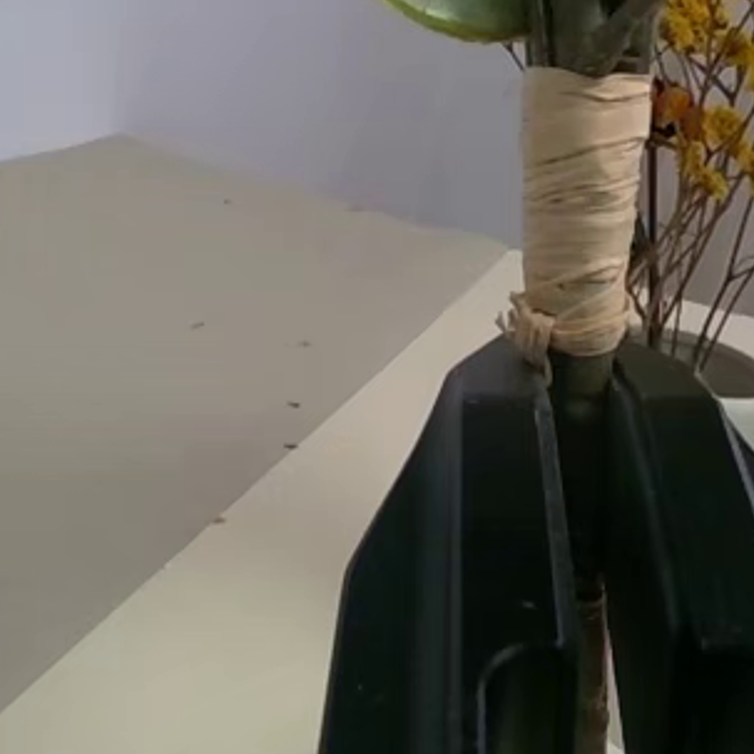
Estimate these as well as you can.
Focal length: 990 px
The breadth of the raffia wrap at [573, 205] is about one centimetre.
